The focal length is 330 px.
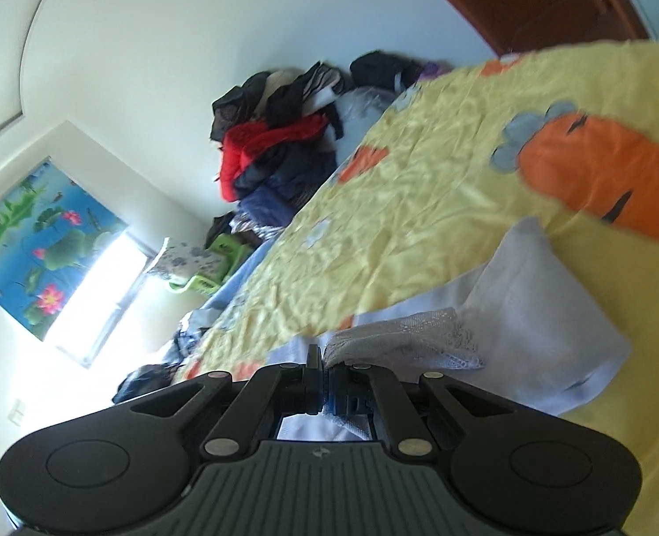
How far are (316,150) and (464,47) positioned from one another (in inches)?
41.03

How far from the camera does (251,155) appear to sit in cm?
139.9

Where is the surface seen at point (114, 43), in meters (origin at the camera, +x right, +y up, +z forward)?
(-1.626, 1.743, 1.667)

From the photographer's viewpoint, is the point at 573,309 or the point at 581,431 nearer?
the point at 581,431

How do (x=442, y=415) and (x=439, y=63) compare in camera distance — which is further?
(x=439, y=63)

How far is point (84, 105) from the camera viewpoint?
2.118 meters

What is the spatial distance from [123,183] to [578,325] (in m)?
3.159

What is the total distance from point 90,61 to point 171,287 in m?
2.098

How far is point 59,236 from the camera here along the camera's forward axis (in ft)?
6.208

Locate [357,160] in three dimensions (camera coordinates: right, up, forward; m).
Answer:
(0.051, 0.191, 0.566)

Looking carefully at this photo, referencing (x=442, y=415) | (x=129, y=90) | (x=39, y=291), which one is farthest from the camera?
(x=129, y=90)

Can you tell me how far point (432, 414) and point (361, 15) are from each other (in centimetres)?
195.3

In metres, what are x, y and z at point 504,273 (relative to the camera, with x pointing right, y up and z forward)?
(0.088, -0.002, 0.148)

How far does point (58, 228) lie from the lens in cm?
190.7

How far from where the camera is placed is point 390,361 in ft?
0.395

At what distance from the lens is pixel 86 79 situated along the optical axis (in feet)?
6.278

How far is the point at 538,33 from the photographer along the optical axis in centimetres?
115.0

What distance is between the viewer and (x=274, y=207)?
1462 mm

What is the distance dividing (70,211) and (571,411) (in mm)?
2954

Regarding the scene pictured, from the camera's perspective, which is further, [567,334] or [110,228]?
[110,228]

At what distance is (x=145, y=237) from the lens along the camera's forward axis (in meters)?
2.421

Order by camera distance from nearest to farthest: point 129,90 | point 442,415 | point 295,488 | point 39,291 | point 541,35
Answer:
1. point 295,488
2. point 442,415
3. point 541,35
4. point 39,291
5. point 129,90

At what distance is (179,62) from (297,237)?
2066 millimetres
